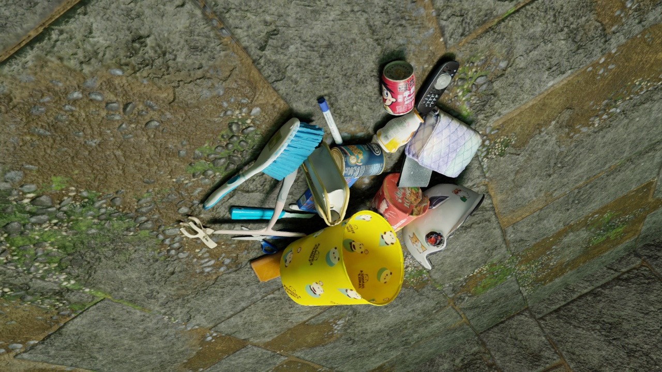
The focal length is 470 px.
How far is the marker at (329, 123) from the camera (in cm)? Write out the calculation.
Edge pixels: (320, 97), (339, 145)
Physical size parallel to the image plane ≈ 11.0 cm
Size in pixels = √((339 − 320)² + (145 − 97)²) = 52 px
Depth = focal length × physical size / size in pixels = 470 × 11.0 / 52 = 99.4 cm
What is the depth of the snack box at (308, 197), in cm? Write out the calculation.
Edge pixels: (298, 209), (359, 177)
Physical size parallel to the image plane ≈ 16.7 cm
Size in pixels = √((359 − 298)² + (209 − 177)²) = 69 px
Depth = focal length × physical size / size in pixels = 470 × 16.7 / 69 = 113.8 cm
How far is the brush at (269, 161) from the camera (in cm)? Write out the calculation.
Edge pixels: (206, 209), (299, 121)
Physical size parallel to the image plane ≈ 27.5 cm
Size in pixels = √((299 − 206)² + (209 − 121)²) = 128 px
Depth = focal length × physical size / size in pixels = 470 × 27.5 / 128 = 101.0 cm
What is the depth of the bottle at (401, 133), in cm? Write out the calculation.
Edge pixels: (380, 146), (419, 114)
Physical size parallel to the image plane ≈ 11.2 cm
Size in pixels = √((419 − 380)² + (146 − 114)²) = 50 px
Depth = focal length × physical size / size in pixels = 470 × 11.2 / 50 = 105.3 cm
